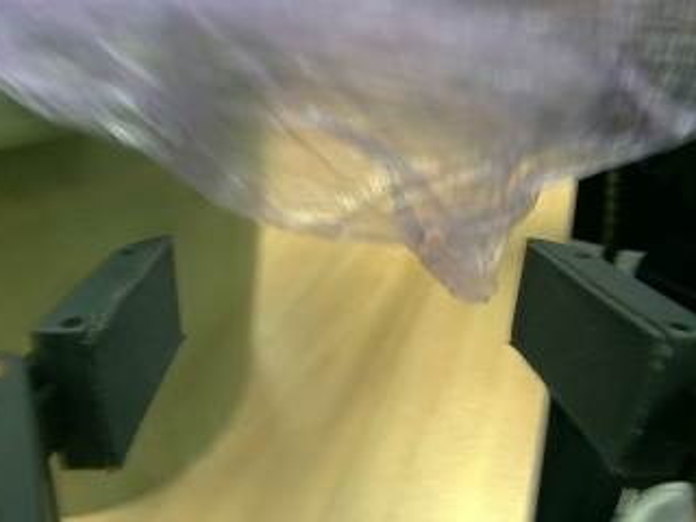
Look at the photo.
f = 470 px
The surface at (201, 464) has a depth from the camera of 22.4 cm.
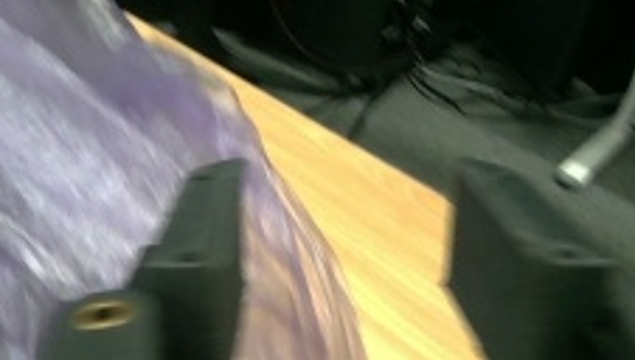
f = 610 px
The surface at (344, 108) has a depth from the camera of 184.2 cm.
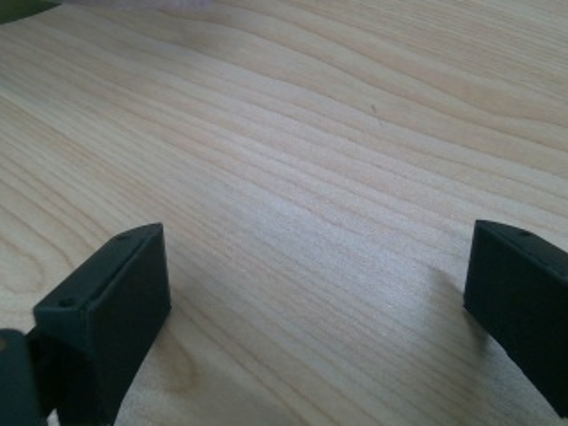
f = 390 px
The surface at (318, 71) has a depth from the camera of 14.6 cm.
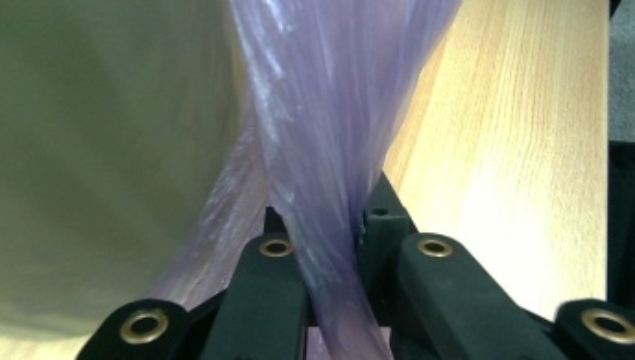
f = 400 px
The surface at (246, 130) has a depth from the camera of 20.6 cm.
